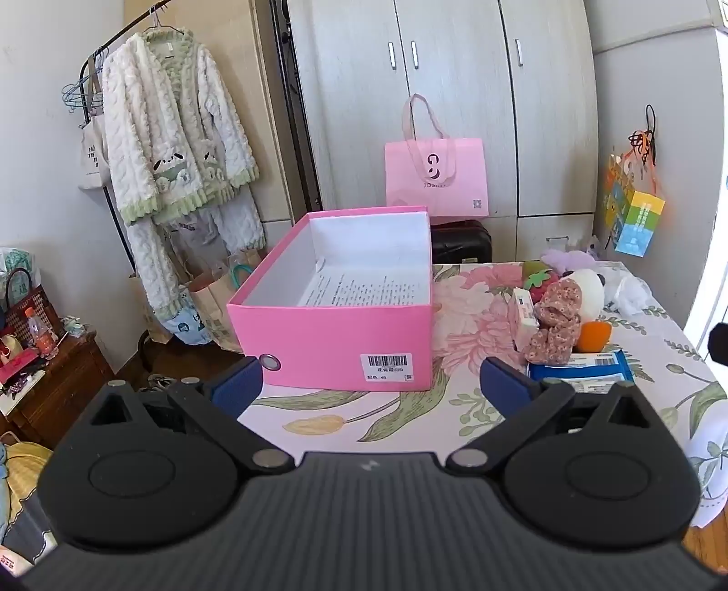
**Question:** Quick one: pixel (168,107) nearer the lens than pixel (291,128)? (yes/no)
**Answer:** Yes.

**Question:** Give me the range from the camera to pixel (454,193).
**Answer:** 988 mm.

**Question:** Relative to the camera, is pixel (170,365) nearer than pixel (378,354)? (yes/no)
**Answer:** No.

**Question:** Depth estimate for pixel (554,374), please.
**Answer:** 302 mm.

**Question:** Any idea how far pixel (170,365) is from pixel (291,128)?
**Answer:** 1215 mm.

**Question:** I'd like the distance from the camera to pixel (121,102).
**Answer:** 668 mm.

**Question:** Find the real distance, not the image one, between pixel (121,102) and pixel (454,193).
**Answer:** 1039 mm.

